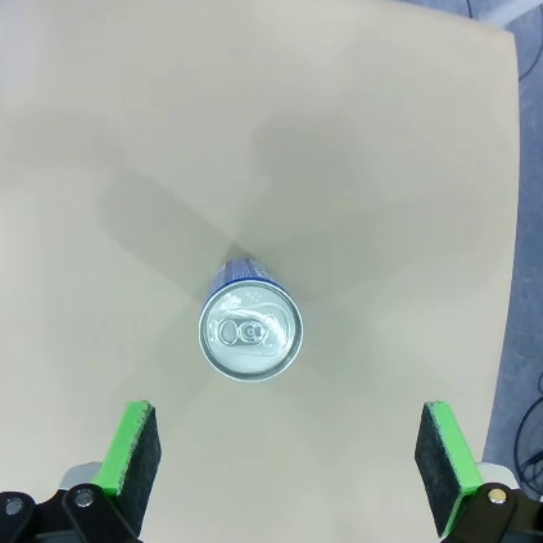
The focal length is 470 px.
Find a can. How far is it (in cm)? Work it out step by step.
Position in the image: (249, 317)
Edge pixels: (210, 289), (287, 366)
Apparent size = sqrt((287 - 210)^2 + (366 - 289)^2) = 109 px
Real size ≈ 5.6 cm
Distance = focal length * real size / apparent size = 470 * 5.6 / 109 = 24.1 cm
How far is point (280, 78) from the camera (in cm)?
33.6
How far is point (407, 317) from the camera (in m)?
0.384
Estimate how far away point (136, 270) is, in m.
0.348
